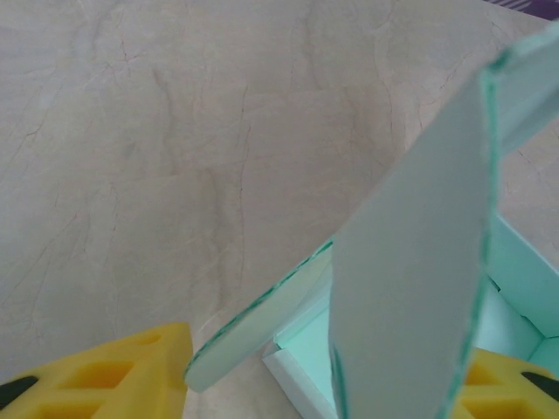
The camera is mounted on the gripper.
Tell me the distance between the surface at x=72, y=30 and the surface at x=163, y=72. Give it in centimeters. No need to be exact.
8

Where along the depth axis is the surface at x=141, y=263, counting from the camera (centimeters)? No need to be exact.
19

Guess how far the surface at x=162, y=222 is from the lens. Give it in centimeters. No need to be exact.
20

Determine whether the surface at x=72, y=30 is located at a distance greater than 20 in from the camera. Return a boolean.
false

